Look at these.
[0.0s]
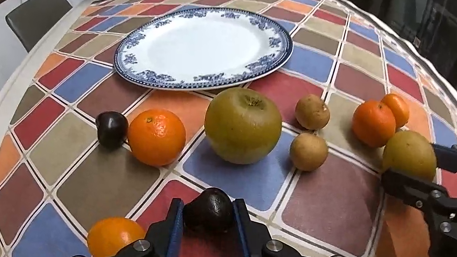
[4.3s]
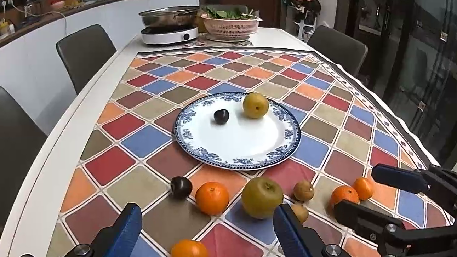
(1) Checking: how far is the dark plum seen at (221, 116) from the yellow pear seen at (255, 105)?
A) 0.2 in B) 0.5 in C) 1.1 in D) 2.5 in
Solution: D)
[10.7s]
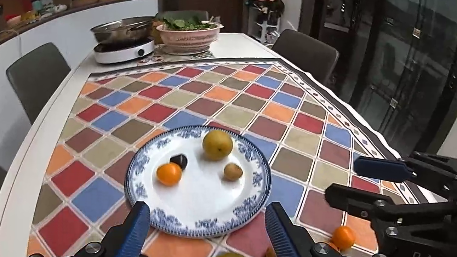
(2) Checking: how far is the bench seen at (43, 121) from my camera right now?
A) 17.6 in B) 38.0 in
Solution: A)
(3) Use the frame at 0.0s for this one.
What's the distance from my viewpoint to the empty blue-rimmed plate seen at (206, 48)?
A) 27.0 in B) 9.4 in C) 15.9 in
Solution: B)
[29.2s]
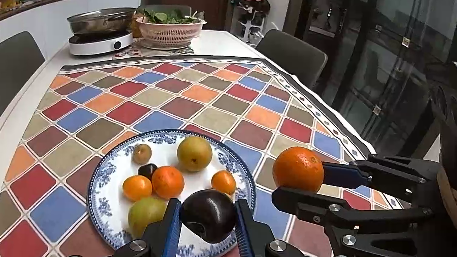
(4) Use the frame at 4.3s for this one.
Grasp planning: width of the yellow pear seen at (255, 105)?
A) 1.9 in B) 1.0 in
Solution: A)
